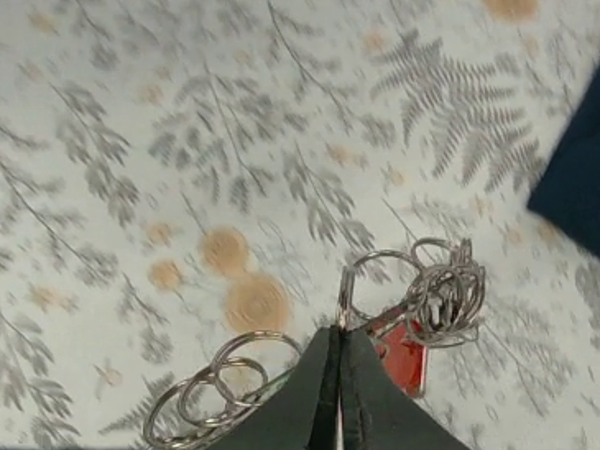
[INFO] lens-to-point at column 370, row 288 distance: 0.398 metres
[INFO] depth at the point at column 83, row 58: 0.440 metres
[INFO] distance from camera to the point at column 216, row 301: 0.386 metres
[INFO] measured distance the point at column 561, row 146 to the point at column 370, row 288: 0.175 metres
